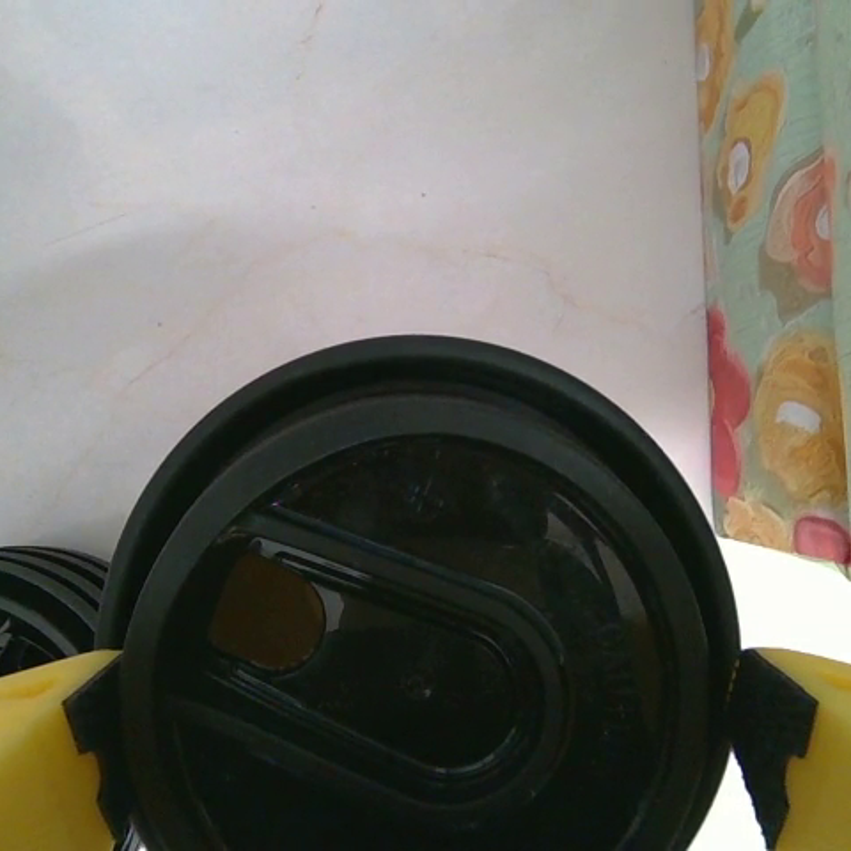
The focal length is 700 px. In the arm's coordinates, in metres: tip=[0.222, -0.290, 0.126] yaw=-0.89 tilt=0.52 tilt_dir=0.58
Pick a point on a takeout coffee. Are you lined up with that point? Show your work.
Takeout coffee: pixel (422, 621)
Spot straight below the gripper: (434, 684)
Gap right in the picture ≈ -0.002 m
Gap up in the picture ≈ 0.010 m
Picture right, in the arm's axes = (cos(yaw), sin(yaw)) = (cos(-0.89), sin(-0.89)) = (0.629, -0.777)
Picture up, in the arm's axes = (-sin(yaw), cos(yaw)) = (0.777, 0.629)
Move = gap right × picture right + gap up × picture up = -0.002 × (0.629, -0.777) + 0.010 × (0.777, 0.629) = (0.007, 0.008) m
Goal = tip + move = (0.222, -0.290) + (0.007, 0.008) = (0.229, -0.282) m
Length of the move = √(0.007² + 0.008²) = 0.011 m
Lined up (within 0.02 m)? 0.011 < 0.02, so yes
